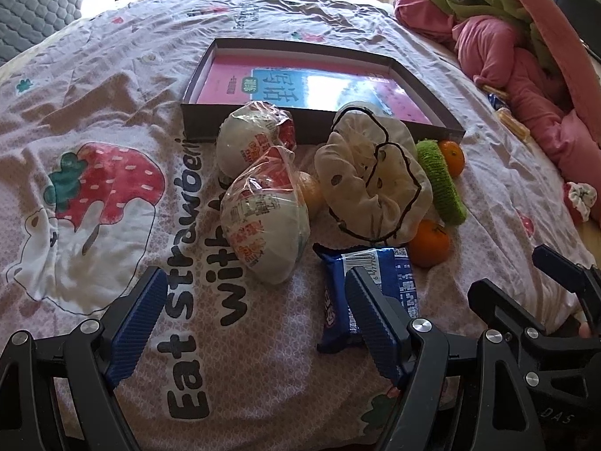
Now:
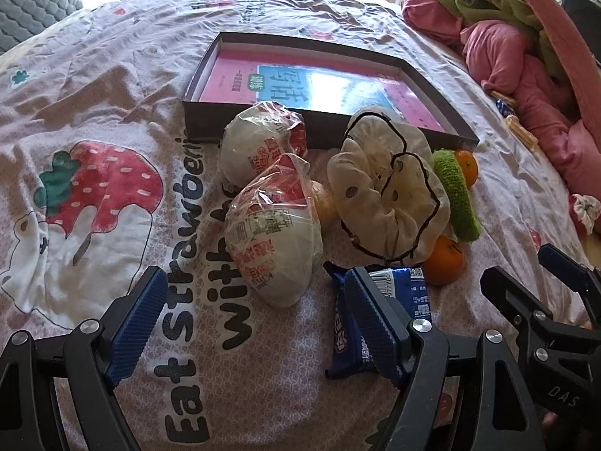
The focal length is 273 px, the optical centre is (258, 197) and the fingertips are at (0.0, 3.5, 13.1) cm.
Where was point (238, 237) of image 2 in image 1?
[232, 220]
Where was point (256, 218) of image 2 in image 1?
[247, 202]
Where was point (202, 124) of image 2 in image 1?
[199, 124]
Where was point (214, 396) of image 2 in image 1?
[213, 370]
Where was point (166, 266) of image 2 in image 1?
[168, 251]
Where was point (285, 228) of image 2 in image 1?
[273, 210]
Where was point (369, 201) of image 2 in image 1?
[354, 188]
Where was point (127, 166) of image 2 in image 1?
[131, 164]
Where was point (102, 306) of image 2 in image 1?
[110, 290]
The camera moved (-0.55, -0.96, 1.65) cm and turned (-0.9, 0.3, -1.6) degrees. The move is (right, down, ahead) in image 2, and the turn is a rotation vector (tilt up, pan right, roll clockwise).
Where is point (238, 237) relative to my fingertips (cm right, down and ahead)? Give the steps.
Match in image 1: (232, 220)
Lens distortion: small
Corrected for the turn = (232, 220) rotated by (0.9, -0.3, 1.6) degrees = (230, 215)
Parallax in y = 215 - 237 = -22 px
Pixels from centre = 215 - 197 = 18 px
Depth = (focal length × move down - pixels from centre × move ahead) / parallax = (273 × (-0.96) - 18 × 1.65) / (-22) = (-262.08 - 29.7) / (-22) = -291.78 / (-22) = 13.3 cm
Right of the camera = (x - centre x) × depth / focal length = (238 - 258) × 13.3 / 273 = -1.0 cm
Down from the camera = (y - centre y) × depth / focal length = (237 - 197) × 13.3 / 273 = 1.9 cm
From the fingertips = (right, down, depth) - fingertips = (-1.0, 1.9, 13.3) - (0.0, 3.5, 13.1) = (-1.0, -1.6, 0.2) cm
Would closing now pinch that exact spot? maybe
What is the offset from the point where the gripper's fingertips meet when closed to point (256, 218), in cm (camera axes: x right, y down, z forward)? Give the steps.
Match in image 1: (247, 202)
Lens distortion: small
Corrected for the turn = (247, 202) rotated by (0.9, -0.3, 1.6) degrees = (245, 197)
Parallax in y = 197 - 218 = -21 px
Pixels from centre = 197 - 197 = 0 px
Depth = (focal length × move down - pixels from centre × move ahead) / parallax = (273 × (-0.96) - 0 × 1.65) / (-21) = (-262.08 - 0) / (-21) = -262.08 / (-21) = 12.5 cm
Right of the camera = (x - centre x) × depth / focal length = (256 - 258) × 12.5 / 273 = -0.1 cm
Down from the camera = (y - centre y) × depth / focal length = (218 - 197) × 12.5 / 273 = 1.0 cm
From the fingertips = (right, down, depth) - fingertips = (-0.1, 1.0, 12.5) - (0.0, 3.5, 13.1) = (-0.1, -2.5, -0.6) cm
Would closing now pinch that exact spot? no
